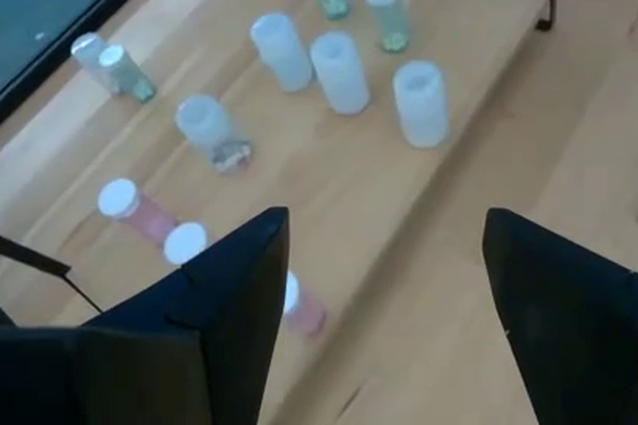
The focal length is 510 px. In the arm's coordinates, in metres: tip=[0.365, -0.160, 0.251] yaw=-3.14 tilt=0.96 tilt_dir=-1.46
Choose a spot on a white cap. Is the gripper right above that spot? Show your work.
White cap: at (185, 242)
Where the gripper would land: (421, 407)
Error right in the image ≈ -0.128 m
Error up in the image ≈ 0.077 m
Image right, in the arm's axes = (cos(yaw), sin(yaw)) = (cos(-3.14), sin(-3.14)) = (-1.000, -0.002)
Image up, in the arm's axes = (-sin(yaw), cos(yaw)) = (0.002, -1.000)
Move = error right · image right + error up · image up = -0.128 · (-1.000, -0.002) + 0.077 · (0.002, -1.000) = (0.128, -0.077) m
Goal = tip + move = (0.365, -0.160) + (0.128, -0.077) = (0.493, -0.237) m
Distance to move = √(0.128² + (-0.077)²) = 0.149 m
Lined up (within 0.02 m)? 0.149 ≥ 0.02, so no
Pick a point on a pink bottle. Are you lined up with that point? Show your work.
Pink bottle: at (126, 206)
Where the gripper would land: (421, 407)
Error right in the image ≈ -0.174 m
Error up in the image ≈ 0.105 m
Image right, in the arm's axes = (cos(yaw), sin(yaw)) = (cos(-3.14), sin(-3.14)) = (-1.000, -0.002)
Image up, in the arm's axes = (-sin(yaw), cos(yaw)) = (0.002, -1.000)
Move = error right · image right + error up · image up = -0.174 · (-1.000, -0.002) + 0.105 · (0.002, -1.000) = (0.174, -0.105) m
Goal = tip + move = (0.365, -0.160) + (0.174, -0.105) = (0.539, -0.265) m
Distance to move = √(0.174² + (-0.105)²) = 0.203 m
Lined up (within 0.02 m)? 0.203 ≥ 0.02, so no
